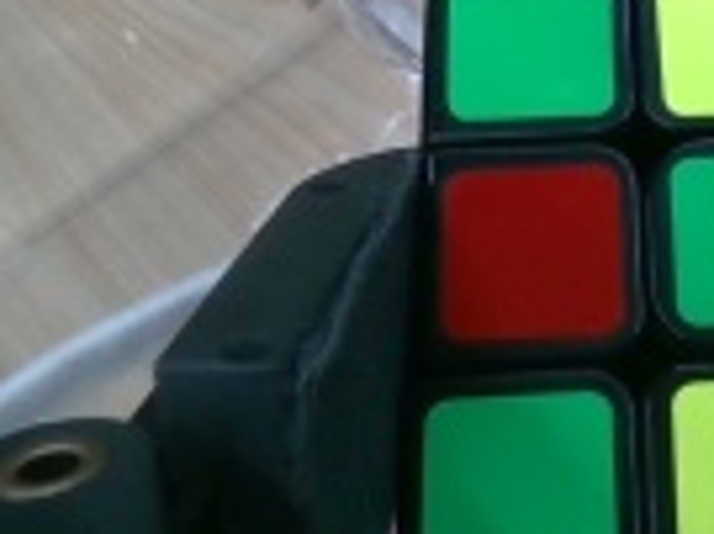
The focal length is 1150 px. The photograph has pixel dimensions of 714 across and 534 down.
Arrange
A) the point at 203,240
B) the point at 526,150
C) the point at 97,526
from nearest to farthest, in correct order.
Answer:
the point at 97,526 → the point at 526,150 → the point at 203,240

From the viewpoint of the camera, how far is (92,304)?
1.376 ft

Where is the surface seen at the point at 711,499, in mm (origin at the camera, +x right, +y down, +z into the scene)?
(26, 17, 84)

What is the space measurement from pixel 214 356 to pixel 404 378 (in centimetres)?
2.4

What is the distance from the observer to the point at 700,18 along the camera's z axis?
10.2cm

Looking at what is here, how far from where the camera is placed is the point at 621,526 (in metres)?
0.085

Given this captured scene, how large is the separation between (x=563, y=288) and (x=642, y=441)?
0.045 ft

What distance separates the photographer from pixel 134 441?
0.237 ft

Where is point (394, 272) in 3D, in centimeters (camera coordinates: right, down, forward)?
(0.3, 0.0, 8.9)

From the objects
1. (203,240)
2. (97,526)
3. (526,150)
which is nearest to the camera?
(97,526)

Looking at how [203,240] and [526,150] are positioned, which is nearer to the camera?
[526,150]

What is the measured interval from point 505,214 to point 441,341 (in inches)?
0.45

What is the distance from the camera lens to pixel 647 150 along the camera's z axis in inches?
3.82

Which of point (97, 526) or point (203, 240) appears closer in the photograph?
point (97, 526)

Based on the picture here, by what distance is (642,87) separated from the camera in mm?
98

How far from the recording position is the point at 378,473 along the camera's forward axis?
0.085 meters

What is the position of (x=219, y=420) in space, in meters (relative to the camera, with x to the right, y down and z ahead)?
(-0.007, 0.009, 0.071)

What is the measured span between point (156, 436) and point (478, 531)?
2.7 centimetres

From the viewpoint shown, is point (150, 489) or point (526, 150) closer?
point (150, 489)

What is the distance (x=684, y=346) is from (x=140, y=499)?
4.2 centimetres

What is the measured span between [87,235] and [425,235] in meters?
0.347

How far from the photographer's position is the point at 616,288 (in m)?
0.091

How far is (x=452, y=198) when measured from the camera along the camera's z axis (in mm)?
96
